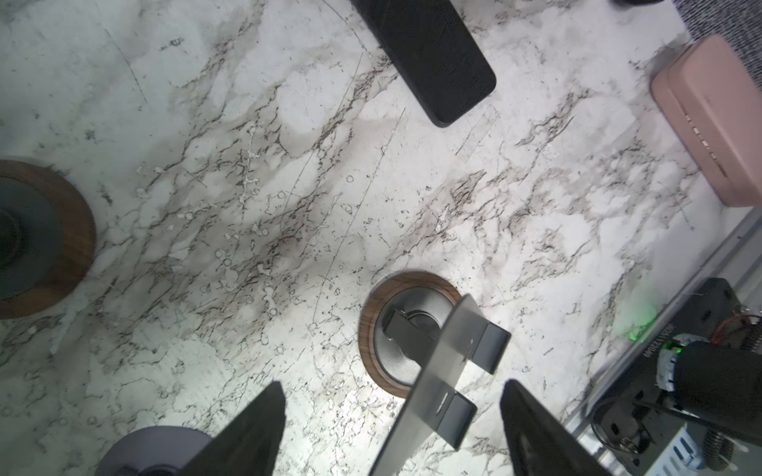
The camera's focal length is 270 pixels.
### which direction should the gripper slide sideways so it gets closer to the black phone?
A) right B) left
A

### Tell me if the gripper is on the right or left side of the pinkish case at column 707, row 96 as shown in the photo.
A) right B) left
B

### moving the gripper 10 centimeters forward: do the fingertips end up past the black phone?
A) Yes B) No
B

